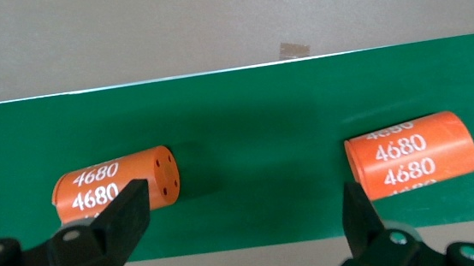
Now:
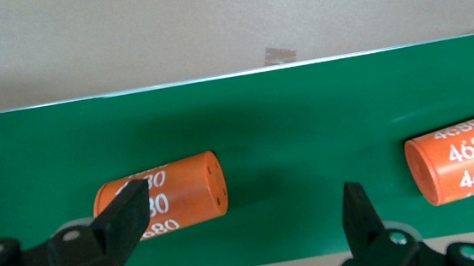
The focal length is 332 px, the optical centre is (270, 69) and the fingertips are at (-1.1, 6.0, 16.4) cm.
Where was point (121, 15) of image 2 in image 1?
[146, 10]
